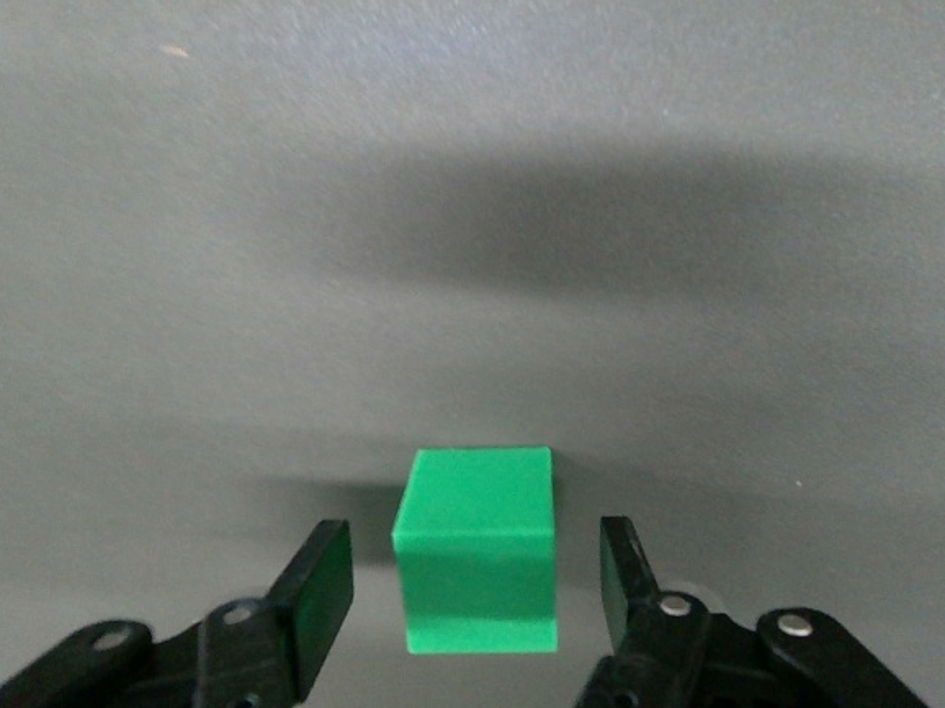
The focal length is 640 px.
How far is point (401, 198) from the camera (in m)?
0.138
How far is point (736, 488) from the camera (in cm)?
16.1
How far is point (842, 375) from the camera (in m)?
0.149
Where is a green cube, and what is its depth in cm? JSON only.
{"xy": [473, 537], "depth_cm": 13.1}
